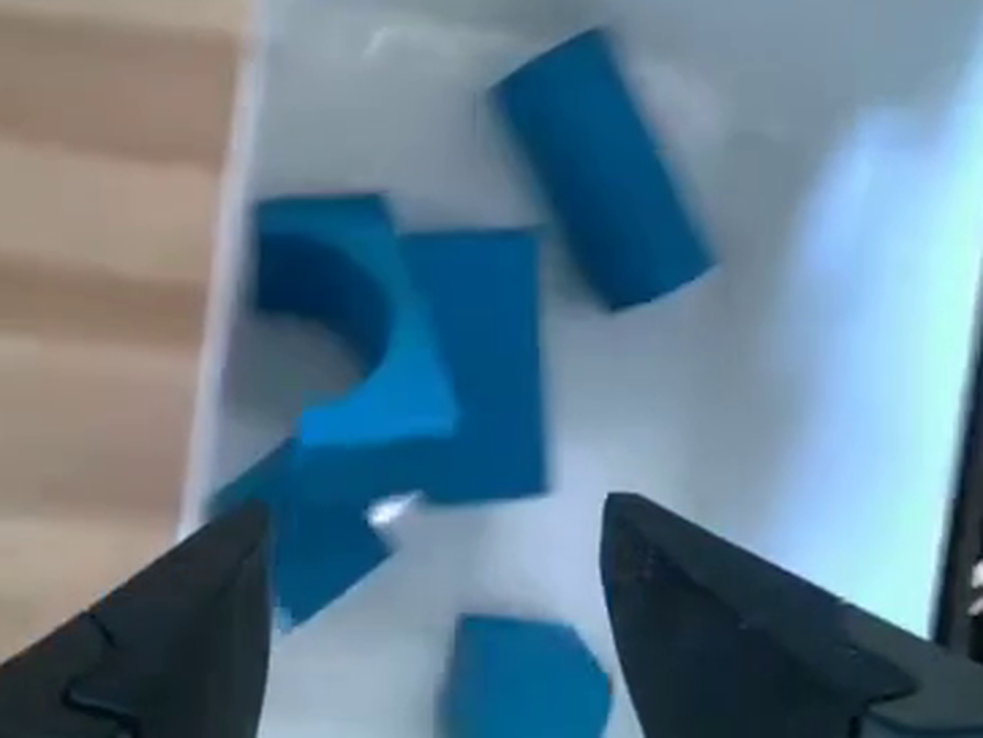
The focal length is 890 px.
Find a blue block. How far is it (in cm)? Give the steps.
Location: (597, 159)
Edge pixels: (545, 54), (660, 295)
Size in pixels = √((660 - 545)² + (295 - 54)²) = 267 px
Actual size ≈ 6.4 cm
Distance = focal length · actual size / size in pixels = 890 · 6.4 / 267 = 21.3 cm
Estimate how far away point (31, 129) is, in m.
0.209
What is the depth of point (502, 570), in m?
0.230
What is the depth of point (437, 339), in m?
0.194
